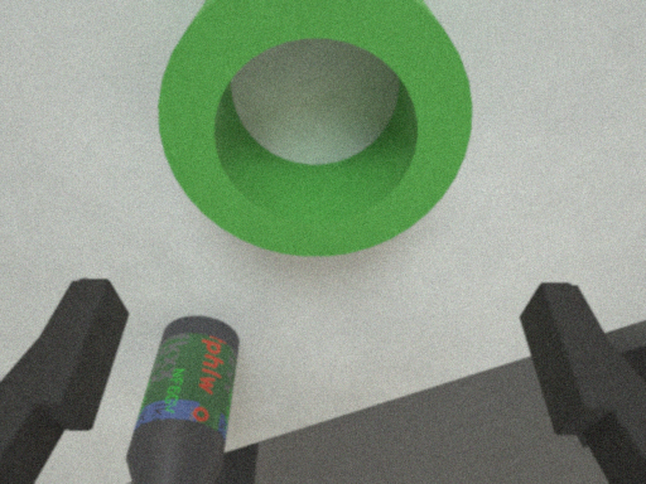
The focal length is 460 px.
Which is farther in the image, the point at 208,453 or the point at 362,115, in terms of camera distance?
the point at 208,453

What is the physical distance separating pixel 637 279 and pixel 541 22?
189 mm

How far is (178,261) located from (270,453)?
239.8cm

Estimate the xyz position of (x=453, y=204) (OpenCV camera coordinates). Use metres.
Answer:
(0.072, -0.020, 0.254)

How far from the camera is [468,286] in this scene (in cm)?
29.7

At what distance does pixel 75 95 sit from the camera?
0.688ft

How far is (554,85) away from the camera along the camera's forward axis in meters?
0.211

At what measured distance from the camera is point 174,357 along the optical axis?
0.934ft

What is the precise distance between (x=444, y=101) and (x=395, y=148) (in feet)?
0.134

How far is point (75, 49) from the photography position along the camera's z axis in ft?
0.646

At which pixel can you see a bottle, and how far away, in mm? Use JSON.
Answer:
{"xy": [186, 405], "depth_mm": 261}

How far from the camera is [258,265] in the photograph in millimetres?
281

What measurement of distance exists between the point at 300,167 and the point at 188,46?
0.092 meters

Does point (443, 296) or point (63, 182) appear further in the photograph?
point (443, 296)

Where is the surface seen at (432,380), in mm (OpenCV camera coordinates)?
(86, 109, 365)

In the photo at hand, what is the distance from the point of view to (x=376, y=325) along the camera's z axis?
320 mm

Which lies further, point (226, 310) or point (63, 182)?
point (226, 310)

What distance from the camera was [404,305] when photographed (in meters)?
0.307
